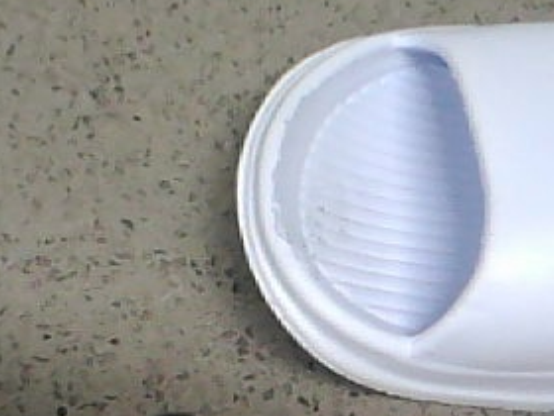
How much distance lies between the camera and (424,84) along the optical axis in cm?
23.4

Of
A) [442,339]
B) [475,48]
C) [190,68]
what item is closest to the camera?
[442,339]

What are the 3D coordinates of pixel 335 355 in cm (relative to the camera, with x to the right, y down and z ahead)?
(1.2, 3.0, 19.9)

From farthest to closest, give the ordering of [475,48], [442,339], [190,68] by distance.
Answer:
1. [190,68]
2. [475,48]
3. [442,339]

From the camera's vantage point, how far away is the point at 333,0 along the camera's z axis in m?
0.268

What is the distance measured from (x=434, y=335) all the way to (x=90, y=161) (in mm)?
92

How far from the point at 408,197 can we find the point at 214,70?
64 millimetres

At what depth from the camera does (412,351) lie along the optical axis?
0.198 meters

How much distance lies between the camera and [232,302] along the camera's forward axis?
225 millimetres

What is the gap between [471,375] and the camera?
0.670ft

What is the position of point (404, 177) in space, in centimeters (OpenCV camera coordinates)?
(2.9, -0.7, 22.4)

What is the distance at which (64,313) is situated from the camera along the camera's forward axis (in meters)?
0.217

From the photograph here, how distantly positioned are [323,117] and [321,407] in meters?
0.065

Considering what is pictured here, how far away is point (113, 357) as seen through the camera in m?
0.214

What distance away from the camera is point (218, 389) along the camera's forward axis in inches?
8.48

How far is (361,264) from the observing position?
0.681 ft

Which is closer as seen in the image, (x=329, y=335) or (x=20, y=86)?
(x=329, y=335)

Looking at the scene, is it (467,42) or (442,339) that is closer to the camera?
(442,339)

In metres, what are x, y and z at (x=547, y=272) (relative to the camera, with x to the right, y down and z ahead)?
(0.055, 0.013, 0.194)

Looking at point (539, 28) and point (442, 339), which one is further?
point (539, 28)

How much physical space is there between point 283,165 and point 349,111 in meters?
0.030

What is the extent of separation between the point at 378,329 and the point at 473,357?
2.1 cm
